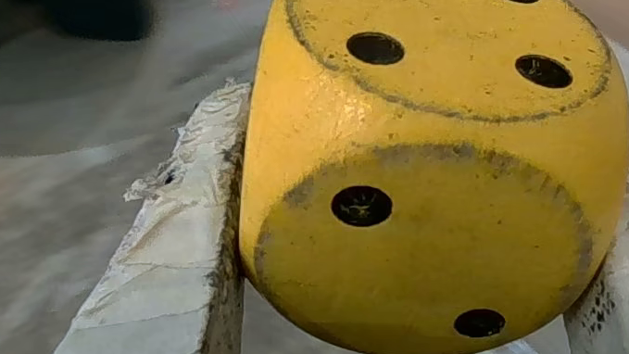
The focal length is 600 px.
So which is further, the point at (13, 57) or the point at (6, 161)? The point at (13, 57).
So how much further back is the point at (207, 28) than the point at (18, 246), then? 300 mm.
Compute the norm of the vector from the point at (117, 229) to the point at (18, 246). 158 mm.
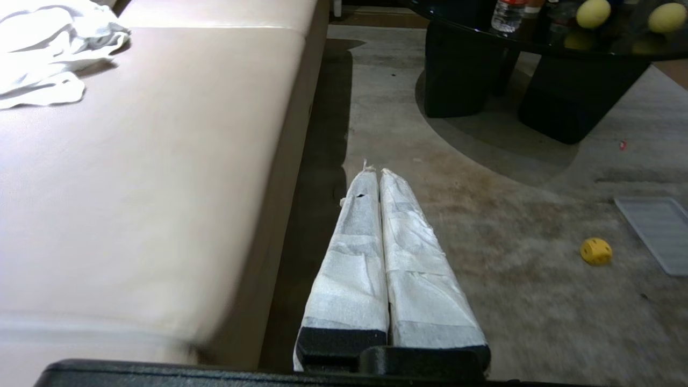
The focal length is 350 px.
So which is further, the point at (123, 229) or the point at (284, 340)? The point at (284, 340).
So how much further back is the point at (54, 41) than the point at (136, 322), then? 329 mm.
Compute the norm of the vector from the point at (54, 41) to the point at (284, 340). 743 mm.
